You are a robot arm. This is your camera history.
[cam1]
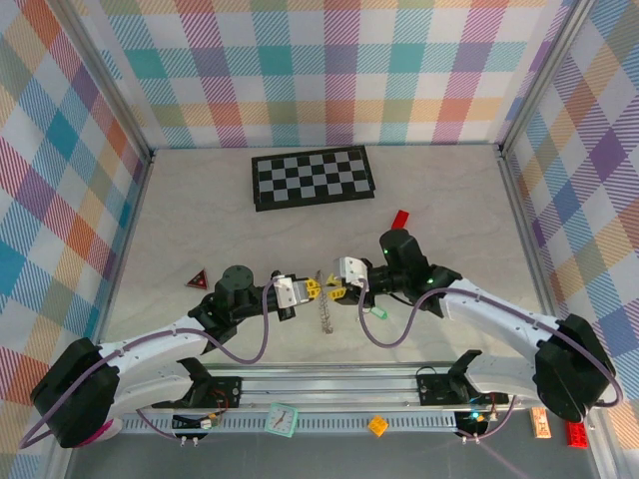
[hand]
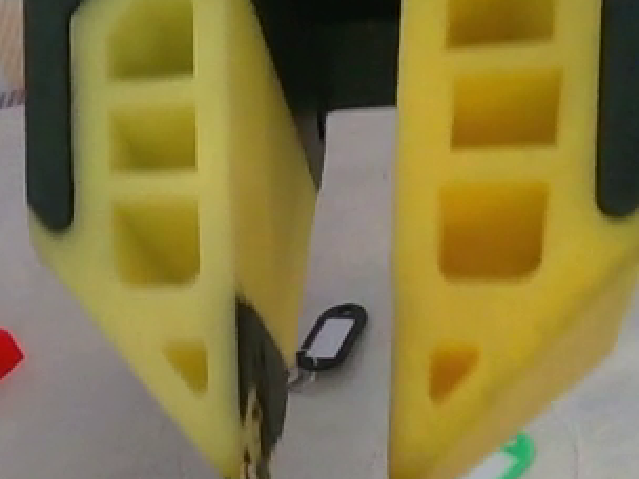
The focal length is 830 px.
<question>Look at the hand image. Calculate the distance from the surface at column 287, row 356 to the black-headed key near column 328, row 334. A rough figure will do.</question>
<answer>25 cm.</answer>
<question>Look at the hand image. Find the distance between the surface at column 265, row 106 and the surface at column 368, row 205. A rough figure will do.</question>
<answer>34 cm.</answer>
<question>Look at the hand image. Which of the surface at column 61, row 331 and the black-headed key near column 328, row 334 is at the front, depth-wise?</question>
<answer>The black-headed key near column 328, row 334.</answer>
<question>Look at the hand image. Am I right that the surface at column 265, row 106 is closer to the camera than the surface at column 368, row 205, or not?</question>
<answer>Yes.</answer>
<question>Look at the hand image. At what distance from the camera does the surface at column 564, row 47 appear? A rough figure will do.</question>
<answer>9 cm.</answer>
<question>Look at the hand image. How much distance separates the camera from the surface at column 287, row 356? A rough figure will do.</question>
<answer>11 cm.</answer>
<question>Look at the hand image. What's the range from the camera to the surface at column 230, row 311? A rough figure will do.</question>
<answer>9 cm.</answer>
